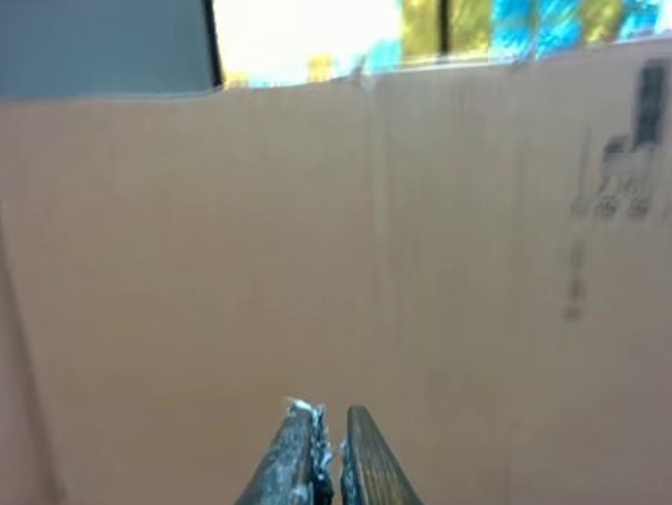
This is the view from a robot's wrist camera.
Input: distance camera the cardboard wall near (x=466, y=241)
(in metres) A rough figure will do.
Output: 0.47
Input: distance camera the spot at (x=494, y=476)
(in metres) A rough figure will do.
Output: 0.53
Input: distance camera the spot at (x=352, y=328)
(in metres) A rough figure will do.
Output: 0.55
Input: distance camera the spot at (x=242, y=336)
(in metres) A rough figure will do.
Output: 0.62
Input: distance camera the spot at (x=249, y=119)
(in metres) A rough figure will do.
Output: 0.54
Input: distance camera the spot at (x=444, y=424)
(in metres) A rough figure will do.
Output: 0.54
